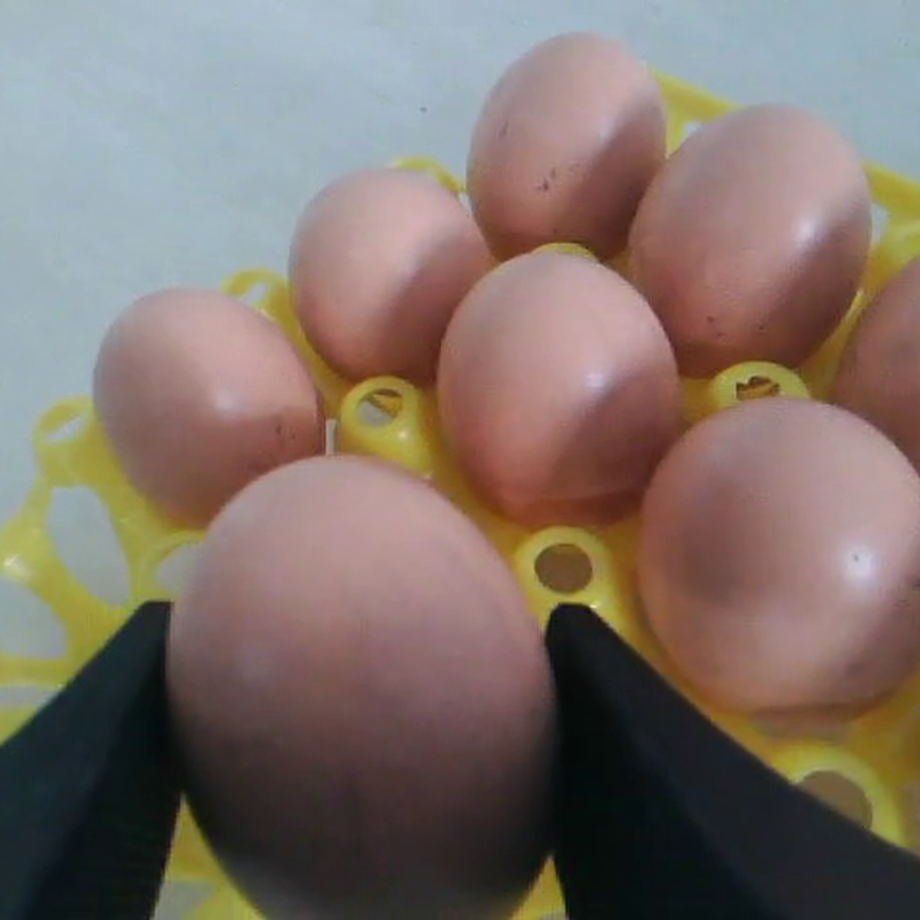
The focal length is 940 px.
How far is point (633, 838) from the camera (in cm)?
8.7
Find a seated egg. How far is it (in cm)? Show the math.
Location: (556, 374)
Opposite edges: (489, 497), (624, 283)
Size in the image = √((624 - 489)² + (497 - 283)²) = 253 px
Physical size ≈ 4.3 cm
Distance = focal length × physical size / size in the image = 940 × 4.3 / 253 = 16.0 cm
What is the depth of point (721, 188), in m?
0.166
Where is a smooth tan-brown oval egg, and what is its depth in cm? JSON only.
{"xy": [359, 729], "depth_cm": 9.0}
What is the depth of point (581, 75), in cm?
18.9
